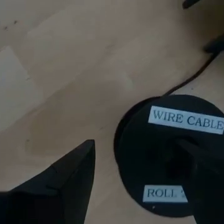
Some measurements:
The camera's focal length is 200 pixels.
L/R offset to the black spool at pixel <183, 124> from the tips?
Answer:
2.7cm to the right, more or less.
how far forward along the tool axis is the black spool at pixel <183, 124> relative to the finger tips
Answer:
About 0.5cm.
